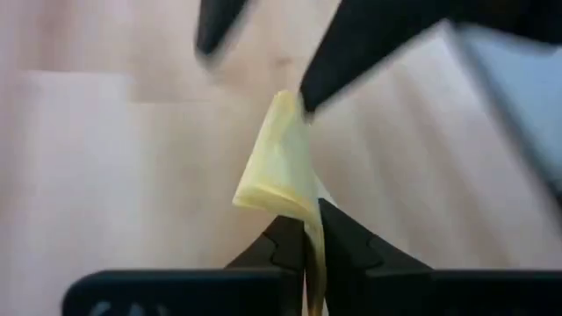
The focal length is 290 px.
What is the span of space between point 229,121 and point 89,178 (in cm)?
7.8

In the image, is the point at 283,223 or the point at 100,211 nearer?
the point at 283,223

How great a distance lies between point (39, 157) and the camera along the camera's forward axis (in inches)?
5.19

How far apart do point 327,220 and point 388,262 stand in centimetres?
2.6

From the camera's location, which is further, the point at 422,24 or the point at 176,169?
the point at 176,169

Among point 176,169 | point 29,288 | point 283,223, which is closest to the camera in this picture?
point 283,223

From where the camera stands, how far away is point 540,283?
3.5cm

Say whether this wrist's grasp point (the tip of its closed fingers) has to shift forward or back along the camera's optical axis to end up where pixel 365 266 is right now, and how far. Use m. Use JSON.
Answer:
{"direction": "back", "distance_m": 0.051}

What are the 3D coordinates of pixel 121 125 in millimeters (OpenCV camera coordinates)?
(-87, -19, 152)

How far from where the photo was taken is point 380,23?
0.353ft

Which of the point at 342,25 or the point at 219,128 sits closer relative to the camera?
the point at 342,25

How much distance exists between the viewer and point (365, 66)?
111mm

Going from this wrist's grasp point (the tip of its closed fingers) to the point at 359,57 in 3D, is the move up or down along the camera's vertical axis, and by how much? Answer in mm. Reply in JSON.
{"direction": "up", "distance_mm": 60}

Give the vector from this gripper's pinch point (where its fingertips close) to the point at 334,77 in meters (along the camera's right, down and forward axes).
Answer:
(0.011, -0.054, 0.008)

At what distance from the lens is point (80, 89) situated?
15.4 cm

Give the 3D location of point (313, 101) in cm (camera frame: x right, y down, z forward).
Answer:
(1.3, -2.6, 12.2)

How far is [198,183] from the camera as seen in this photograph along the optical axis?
14.9 centimetres

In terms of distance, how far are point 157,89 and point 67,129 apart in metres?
0.051

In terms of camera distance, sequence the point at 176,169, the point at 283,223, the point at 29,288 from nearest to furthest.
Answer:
the point at 283,223
the point at 29,288
the point at 176,169

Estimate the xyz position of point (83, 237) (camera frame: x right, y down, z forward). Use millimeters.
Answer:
(-87, 33, 123)

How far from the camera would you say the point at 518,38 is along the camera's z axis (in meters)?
0.108

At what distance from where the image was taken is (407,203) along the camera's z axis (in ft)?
0.615

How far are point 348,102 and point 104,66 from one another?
160 mm

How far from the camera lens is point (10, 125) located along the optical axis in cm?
13.4

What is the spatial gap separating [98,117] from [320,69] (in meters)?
0.119

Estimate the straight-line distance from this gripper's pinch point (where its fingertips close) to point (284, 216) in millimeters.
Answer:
24

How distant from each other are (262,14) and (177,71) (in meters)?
0.093
